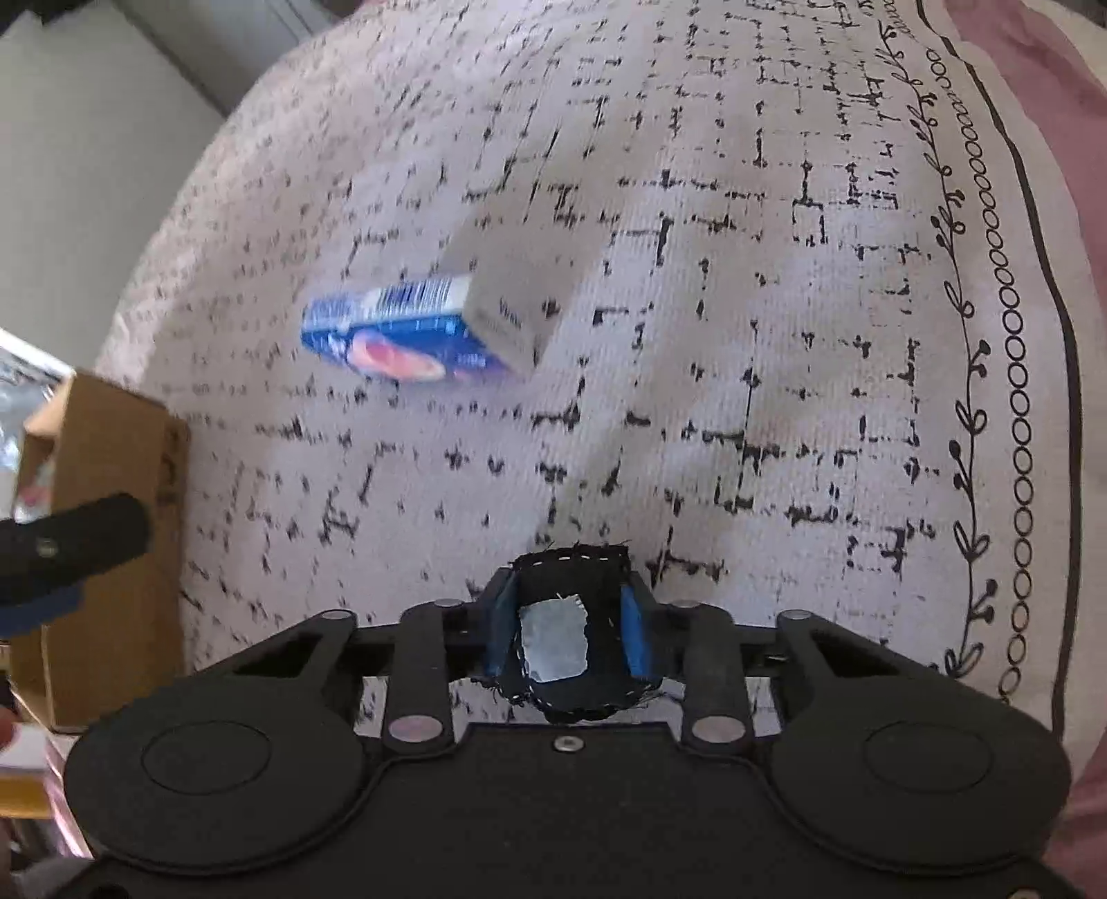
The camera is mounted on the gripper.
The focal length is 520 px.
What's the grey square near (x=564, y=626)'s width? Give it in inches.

0.6 in.

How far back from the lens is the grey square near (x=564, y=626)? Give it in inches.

4.9 in.

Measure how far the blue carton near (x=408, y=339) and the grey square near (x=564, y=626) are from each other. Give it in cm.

9.9 cm.

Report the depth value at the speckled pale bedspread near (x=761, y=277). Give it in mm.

173 mm.

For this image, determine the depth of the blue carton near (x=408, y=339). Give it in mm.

156 mm.

